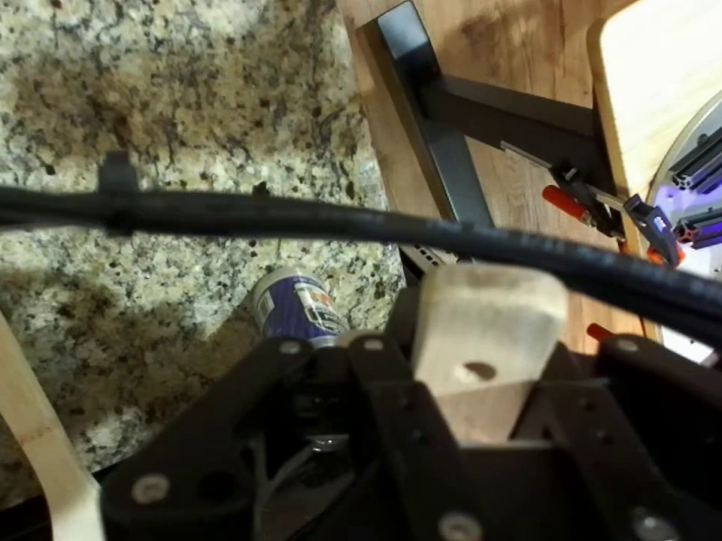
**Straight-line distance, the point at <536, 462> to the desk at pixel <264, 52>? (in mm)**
Roughly 245 millimetres in a straight line.

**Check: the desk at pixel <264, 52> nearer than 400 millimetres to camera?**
yes

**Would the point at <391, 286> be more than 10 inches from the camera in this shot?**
yes

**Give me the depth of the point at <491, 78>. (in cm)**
132.5 centimetres from the camera.

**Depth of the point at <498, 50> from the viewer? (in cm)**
Its depth is about 130.3 centimetres.

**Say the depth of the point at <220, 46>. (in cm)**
26.9 centimetres from the camera.

